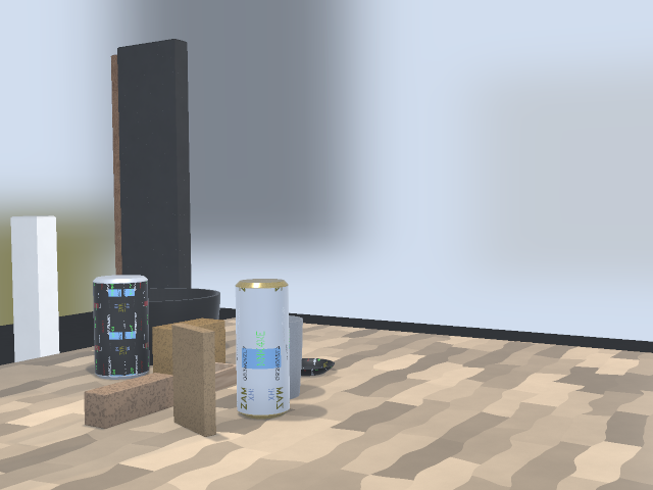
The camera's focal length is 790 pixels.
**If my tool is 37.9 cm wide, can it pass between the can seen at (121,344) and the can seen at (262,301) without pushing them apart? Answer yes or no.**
No

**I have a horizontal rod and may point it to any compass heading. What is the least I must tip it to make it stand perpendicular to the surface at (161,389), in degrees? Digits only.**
0

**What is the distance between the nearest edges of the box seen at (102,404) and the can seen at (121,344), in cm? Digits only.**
12.8

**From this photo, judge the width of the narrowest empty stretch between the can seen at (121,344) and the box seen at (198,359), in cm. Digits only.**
21.0

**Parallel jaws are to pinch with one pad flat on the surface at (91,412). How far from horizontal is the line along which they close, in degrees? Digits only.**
0

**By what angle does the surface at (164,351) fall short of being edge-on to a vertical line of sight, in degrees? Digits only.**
0

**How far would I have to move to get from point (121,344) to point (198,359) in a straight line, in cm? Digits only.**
26.6

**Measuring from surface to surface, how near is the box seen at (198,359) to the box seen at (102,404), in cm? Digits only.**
4.2

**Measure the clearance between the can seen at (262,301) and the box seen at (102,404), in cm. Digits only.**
7.3

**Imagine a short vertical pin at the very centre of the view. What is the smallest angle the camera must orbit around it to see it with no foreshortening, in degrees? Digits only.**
3

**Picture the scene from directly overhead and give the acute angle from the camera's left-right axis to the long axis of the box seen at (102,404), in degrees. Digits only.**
59

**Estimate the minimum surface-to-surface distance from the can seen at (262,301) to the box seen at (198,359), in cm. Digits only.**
4.9

